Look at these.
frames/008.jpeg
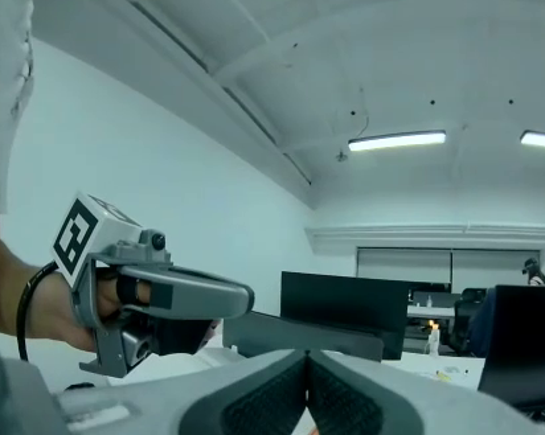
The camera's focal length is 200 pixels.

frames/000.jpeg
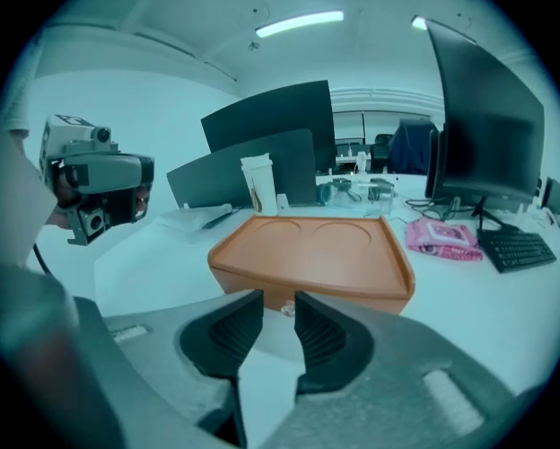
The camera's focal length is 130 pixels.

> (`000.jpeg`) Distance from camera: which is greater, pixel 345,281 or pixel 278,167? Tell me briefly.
Looks like pixel 278,167.
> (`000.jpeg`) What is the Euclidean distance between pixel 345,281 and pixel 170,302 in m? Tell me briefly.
Around 0.31 metres.
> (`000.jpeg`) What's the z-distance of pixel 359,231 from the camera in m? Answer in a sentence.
I'd estimate 0.19 metres.
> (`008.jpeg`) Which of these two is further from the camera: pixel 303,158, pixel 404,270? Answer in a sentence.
My answer is pixel 303,158.
